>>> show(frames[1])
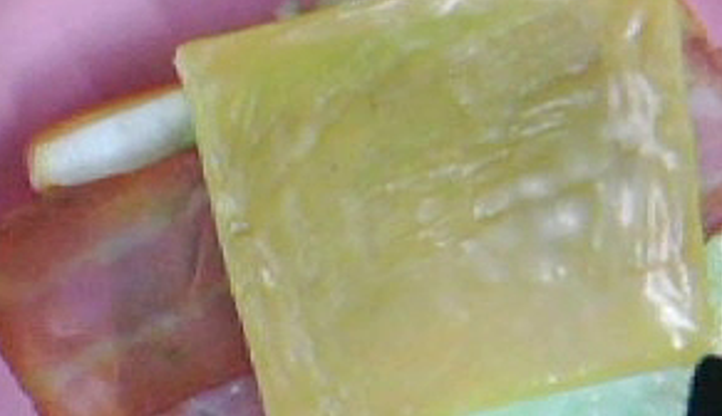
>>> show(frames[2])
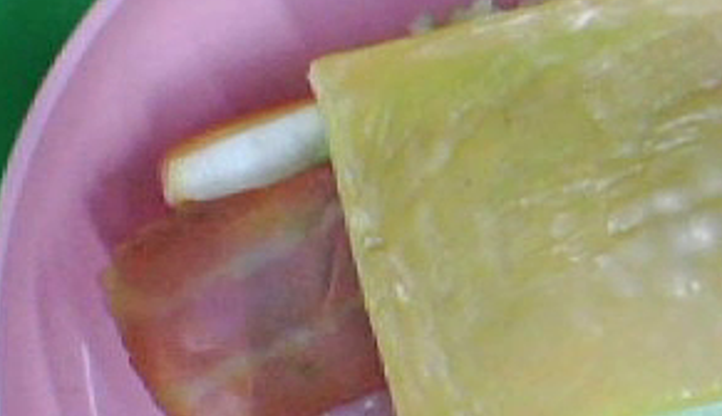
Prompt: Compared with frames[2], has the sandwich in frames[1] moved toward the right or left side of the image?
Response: left

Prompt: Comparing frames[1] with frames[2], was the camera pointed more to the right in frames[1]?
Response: yes

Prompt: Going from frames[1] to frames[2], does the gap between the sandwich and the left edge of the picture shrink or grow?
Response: grow

